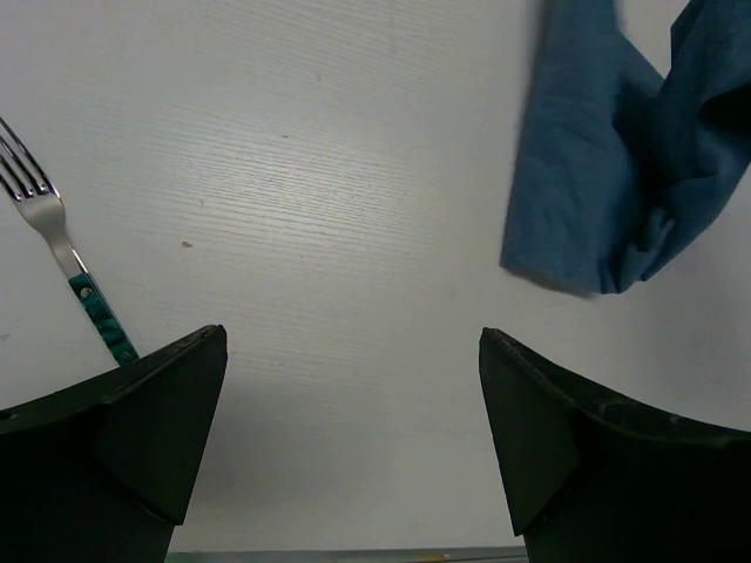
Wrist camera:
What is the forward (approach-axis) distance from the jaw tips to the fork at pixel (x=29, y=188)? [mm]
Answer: 143 mm
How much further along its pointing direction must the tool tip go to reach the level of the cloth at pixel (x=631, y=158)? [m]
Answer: 0.255 m
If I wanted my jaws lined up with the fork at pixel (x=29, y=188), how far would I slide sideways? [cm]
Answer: 20.5 cm to the left
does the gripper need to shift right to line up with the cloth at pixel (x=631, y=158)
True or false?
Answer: true
